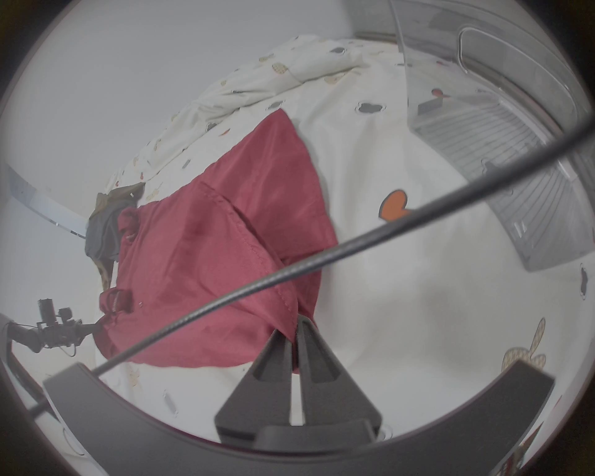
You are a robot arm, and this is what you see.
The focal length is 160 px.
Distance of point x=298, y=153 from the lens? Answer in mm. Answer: 168 mm
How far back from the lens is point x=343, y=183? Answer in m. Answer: 0.15 m
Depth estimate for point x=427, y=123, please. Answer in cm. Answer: 13 cm
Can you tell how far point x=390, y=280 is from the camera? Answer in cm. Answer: 10 cm
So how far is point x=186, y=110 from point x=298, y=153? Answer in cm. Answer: 52 cm
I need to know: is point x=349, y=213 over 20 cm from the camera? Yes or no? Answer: no
